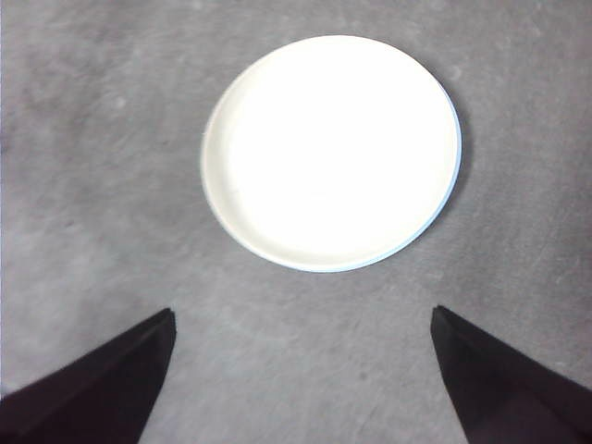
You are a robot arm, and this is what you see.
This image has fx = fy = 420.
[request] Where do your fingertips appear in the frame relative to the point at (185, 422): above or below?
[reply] above
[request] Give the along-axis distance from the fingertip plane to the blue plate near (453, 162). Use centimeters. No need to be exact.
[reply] 20 cm
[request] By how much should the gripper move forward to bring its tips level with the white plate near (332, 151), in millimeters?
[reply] 253 mm
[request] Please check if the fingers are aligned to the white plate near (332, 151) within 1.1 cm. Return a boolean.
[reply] false
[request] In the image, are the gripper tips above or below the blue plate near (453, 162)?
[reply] below
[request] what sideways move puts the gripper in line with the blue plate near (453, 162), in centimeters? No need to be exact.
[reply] 11 cm right
